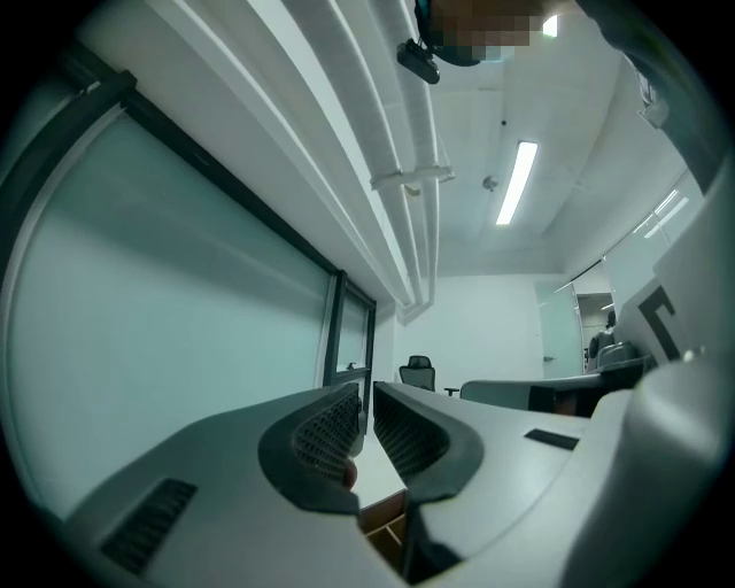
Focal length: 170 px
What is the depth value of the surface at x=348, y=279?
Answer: I'd say 1.59 m.
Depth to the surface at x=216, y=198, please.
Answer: Depth: 0.57 m.
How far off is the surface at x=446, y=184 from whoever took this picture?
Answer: 2.00 m from the camera.
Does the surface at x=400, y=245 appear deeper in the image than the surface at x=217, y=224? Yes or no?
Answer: Yes
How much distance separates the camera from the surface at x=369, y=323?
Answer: It's about 2.15 m away.
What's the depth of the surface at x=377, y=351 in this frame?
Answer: It's roughly 2.05 m from the lens.
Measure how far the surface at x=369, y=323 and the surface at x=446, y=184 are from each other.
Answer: Roughly 2.14 m in a straight line.
